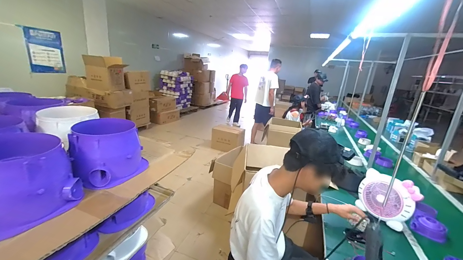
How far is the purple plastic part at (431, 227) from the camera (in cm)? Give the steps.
Edges: (411, 220), (447, 236)
True size ≈ 21.0 cm
Size in the image = √((447 - 411)² + (236 - 220)²) = 39 px
Focal length ≈ 200 px
Depth = focal length · true size / size in the image = 200 · 21.0 / 39 = 107.7 cm
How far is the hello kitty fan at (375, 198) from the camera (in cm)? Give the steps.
Edges: (362, 179), (414, 212)
True size ≈ 34.5 cm
Size in the image = √((414 - 362)² + (212 - 179)²) = 62 px
Depth = focal length · true size / size in the image = 200 · 34.5 / 62 = 111.3 cm
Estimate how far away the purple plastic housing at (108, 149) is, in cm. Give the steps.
Edges: (71, 161), (148, 161)
True size ≈ 15.9 cm
Size in the image = 148 - 71 = 77 px
Depth = focal length · true size / size in the image = 200 · 15.9 / 77 = 41.3 cm
